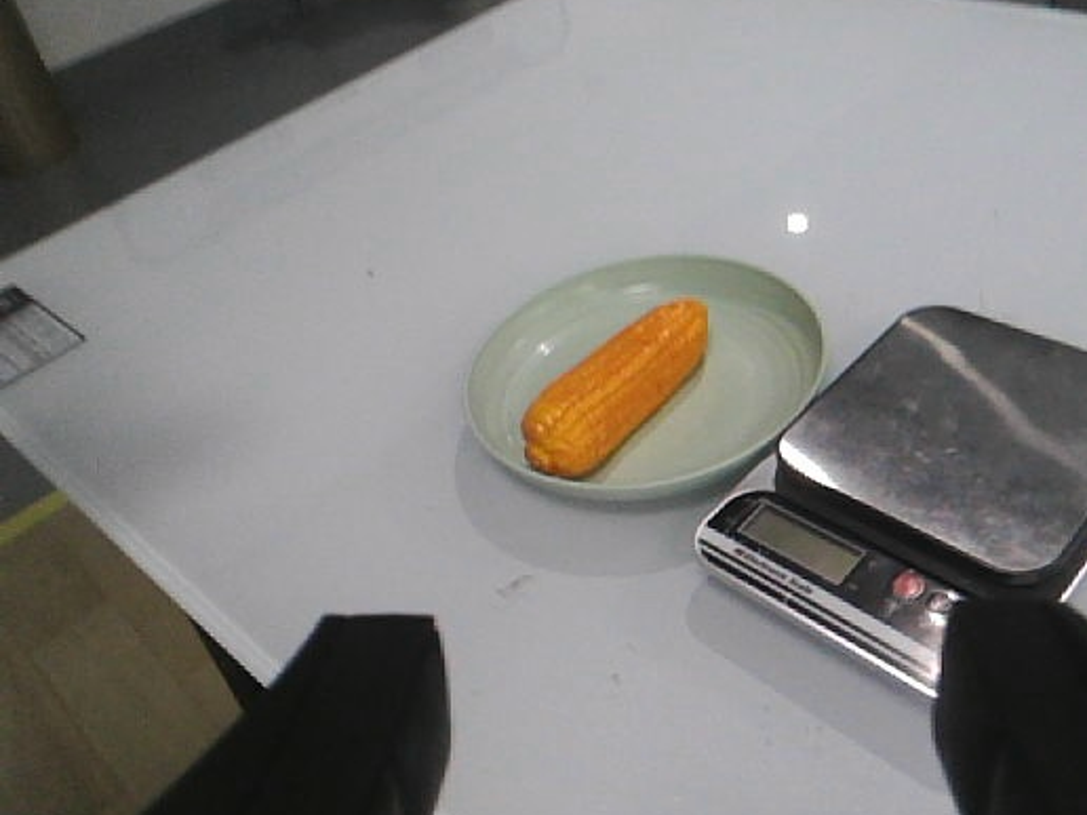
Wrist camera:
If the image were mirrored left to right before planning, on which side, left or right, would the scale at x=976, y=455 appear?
Left

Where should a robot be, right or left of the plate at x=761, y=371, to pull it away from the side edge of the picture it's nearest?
Left

